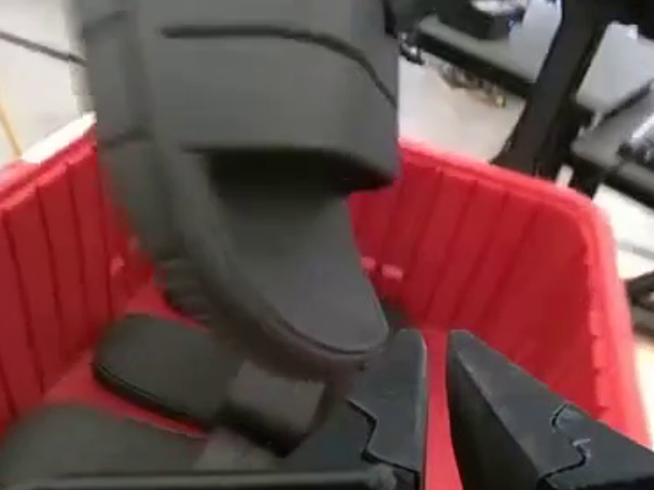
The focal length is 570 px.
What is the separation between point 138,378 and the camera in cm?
48.0

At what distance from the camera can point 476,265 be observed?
56.8cm

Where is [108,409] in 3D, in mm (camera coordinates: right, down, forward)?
(-175, 133, 477)

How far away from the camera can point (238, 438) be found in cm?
42.0

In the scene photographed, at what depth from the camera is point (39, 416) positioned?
444 millimetres

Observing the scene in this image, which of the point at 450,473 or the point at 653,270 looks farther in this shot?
the point at 653,270

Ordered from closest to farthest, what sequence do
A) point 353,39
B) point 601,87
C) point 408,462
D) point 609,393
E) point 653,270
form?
point 408,462 < point 353,39 < point 609,393 < point 653,270 < point 601,87

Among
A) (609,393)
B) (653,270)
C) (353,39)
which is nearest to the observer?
(353,39)

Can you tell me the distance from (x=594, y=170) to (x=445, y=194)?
0.578 meters

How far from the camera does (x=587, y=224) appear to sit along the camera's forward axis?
48.6cm

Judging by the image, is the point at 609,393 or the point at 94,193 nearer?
the point at 609,393

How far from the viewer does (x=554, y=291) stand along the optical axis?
517mm

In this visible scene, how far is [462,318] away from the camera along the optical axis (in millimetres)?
607

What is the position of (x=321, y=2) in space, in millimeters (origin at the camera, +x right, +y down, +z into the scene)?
(-1, -70, 167)

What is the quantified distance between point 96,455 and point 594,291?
39.3 cm

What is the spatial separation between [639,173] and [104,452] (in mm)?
925

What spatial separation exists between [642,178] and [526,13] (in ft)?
1.798

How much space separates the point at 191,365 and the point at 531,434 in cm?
46.0

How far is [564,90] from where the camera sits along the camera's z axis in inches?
22.21

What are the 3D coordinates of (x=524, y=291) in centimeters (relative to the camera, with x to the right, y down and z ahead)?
(20.0, 4.7, 55.9)

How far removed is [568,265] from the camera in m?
0.500

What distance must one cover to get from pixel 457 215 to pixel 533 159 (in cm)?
15.3

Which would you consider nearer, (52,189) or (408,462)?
(408,462)
